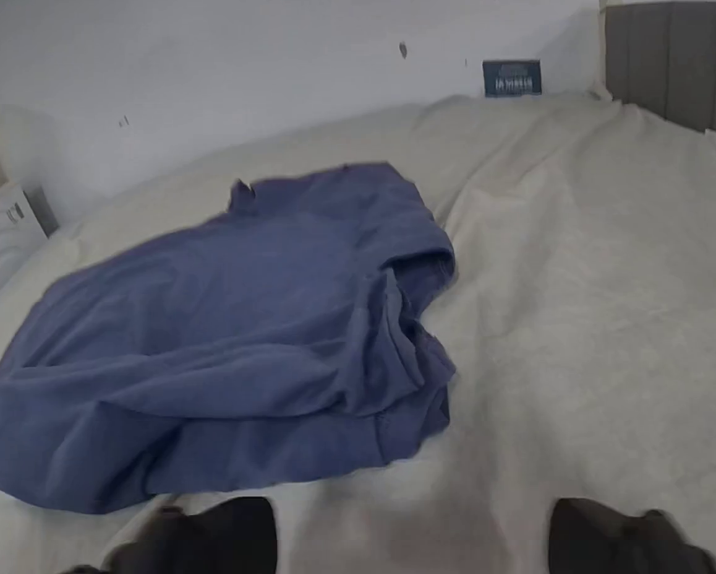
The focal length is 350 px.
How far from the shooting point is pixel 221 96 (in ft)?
3.29

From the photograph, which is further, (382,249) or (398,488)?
(382,249)

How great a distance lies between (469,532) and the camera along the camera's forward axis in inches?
4.04

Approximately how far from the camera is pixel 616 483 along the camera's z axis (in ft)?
0.32

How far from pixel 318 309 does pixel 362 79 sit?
0.97 metres

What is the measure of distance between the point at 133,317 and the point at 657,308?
1.301ft

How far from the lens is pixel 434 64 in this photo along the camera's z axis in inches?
35.60

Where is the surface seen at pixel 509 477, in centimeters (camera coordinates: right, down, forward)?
(5.9, 7.4, 11.5)

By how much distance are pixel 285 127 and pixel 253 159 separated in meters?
0.40

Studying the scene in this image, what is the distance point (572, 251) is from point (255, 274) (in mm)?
240

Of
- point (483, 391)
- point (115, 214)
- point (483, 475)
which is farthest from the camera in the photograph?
point (115, 214)

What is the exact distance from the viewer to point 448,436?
13.8cm

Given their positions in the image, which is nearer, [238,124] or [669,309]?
[669,309]

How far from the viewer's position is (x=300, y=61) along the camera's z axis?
3.061 ft

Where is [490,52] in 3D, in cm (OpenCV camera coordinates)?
(35.3, -71.0, 85.7)

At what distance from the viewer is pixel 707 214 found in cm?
20.8

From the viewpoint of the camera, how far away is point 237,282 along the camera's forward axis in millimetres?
278

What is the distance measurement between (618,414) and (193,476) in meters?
0.20

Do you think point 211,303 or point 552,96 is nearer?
point 211,303

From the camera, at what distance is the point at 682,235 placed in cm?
19.8

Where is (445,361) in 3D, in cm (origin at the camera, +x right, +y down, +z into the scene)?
(4.1, 3.4, 15.8)

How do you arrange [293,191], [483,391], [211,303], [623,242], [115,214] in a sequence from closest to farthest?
[483,391], [623,242], [211,303], [293,191], [115,214]

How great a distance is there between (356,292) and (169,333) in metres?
0.16
